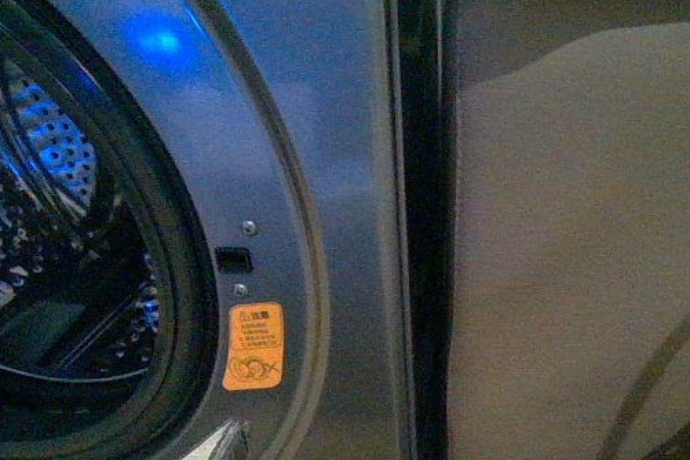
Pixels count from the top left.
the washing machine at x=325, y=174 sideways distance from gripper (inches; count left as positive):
2.0
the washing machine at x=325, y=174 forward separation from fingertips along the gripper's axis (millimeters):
184
